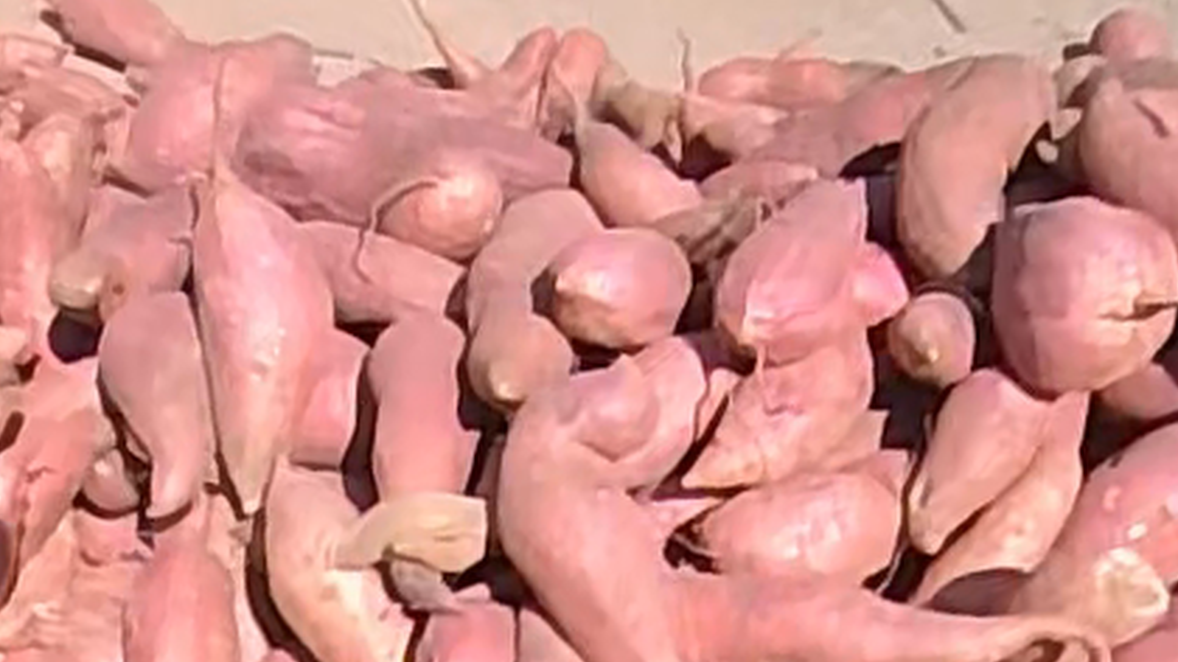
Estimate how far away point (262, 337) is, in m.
0.754
